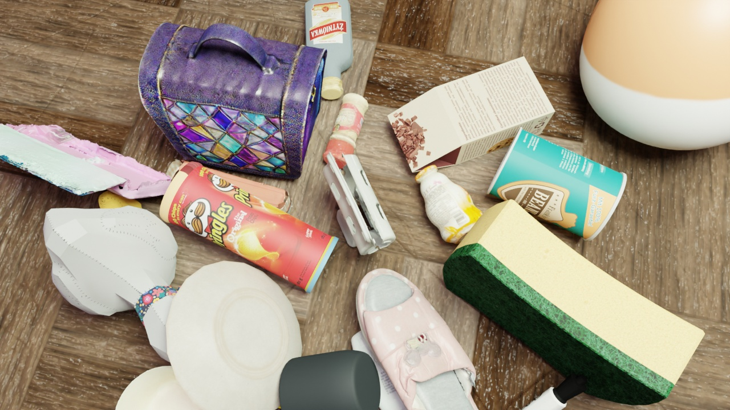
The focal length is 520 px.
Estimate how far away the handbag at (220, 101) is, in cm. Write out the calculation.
Edges: (138, 68), (317, 115)
Actual size ≈ 23.8 cm
Apparent size = √((317 - 138)² + (115 - 68)²) = 185 px
Depth = focal length · actual size / apparent size = 520 · 23.8 / 185 = 66.9 cm
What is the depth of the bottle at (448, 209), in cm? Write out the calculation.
Edges: (422, 169), (467, 233)
Actual size ≈ 10.6 cm
Apparent size = √((467 - 422)² + (233 - 169)²) = 78 px
Depth = focal length · actual size / apparent size = 520 · 10.6 / 78 = 70.7 cm
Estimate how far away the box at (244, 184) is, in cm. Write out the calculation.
Edges: (168, 166), (291, 202)
Actual size ≈ 18.1 cm
Apparent size = √((291 - 168)² + (202 - 166)²) = 128 px
Depth = focal length · actual size / apparent size = 520 · 18.1 / 128 = 73.5 cm
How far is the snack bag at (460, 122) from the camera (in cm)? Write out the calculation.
Edges: (398, 143), (543, 90)
Actual size ≈ 21.9 cm
Apparent size = √((543 - 398)² + (143 - 90)²) = 154 px
Depth = focal length · actual size / apparent size = 520 · 21.9 / 154 = 73.9 cm
